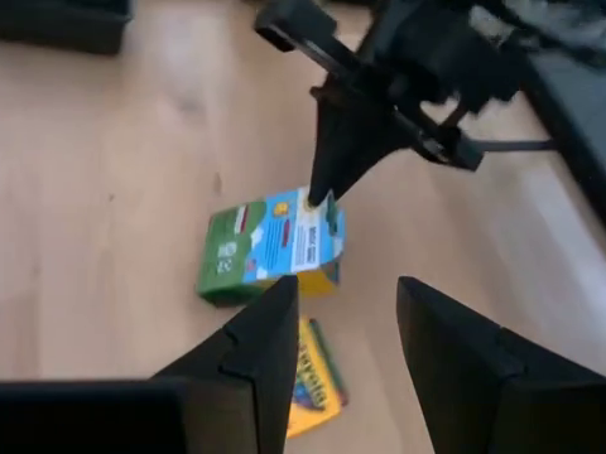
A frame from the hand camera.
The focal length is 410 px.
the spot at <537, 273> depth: 17.2 in
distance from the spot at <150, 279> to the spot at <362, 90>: 8.1 in
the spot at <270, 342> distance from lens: 2.7 in
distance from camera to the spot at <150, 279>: 12.2 in
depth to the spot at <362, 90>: 10.2 in
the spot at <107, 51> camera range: 15.3 in
